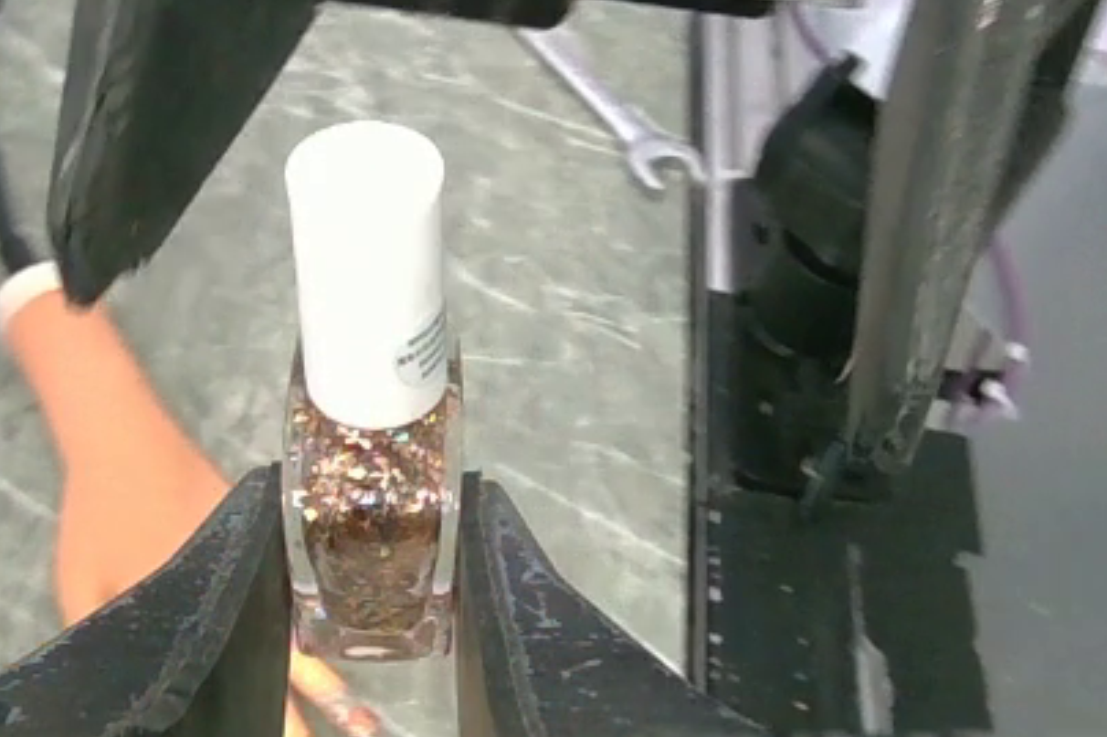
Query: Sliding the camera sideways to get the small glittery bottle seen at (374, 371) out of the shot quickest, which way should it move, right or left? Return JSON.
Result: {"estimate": "right"}
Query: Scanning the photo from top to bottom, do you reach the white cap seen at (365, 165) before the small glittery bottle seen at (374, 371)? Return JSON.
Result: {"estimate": "yes"}
